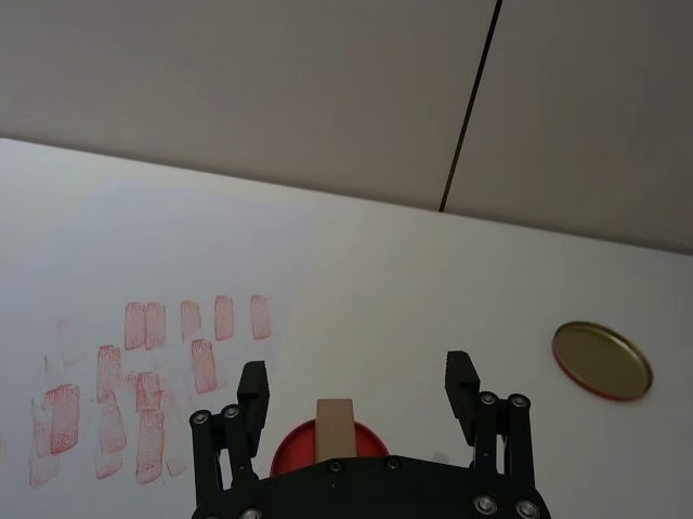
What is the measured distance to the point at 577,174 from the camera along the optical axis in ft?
1.311

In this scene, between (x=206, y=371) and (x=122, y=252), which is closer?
(x=206, y=371)

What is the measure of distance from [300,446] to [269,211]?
0.231 metres

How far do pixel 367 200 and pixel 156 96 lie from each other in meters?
0.230

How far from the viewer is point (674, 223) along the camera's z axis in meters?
0.417

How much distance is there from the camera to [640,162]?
0.383 meters

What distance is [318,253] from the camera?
1.205ft

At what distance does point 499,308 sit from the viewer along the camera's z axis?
0.344m

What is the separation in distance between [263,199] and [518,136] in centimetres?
24.4

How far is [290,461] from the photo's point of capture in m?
0.225

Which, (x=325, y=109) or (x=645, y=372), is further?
(x=325, y=109)

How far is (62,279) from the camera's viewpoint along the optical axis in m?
0.311

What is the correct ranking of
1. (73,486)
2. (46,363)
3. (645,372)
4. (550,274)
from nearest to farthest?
(73,486) < (46,363) < (645,372) < (550,274)

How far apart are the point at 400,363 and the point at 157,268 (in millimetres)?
198

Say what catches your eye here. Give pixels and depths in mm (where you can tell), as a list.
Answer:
- stamp (335, 426)
- round gold lid (600, 360): 312 mm

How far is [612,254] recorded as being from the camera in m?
0.415

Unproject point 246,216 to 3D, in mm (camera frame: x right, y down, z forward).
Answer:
(-90, -40, 393)

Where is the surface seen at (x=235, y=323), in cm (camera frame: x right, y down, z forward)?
(-7.7, 4.5, 30.0)
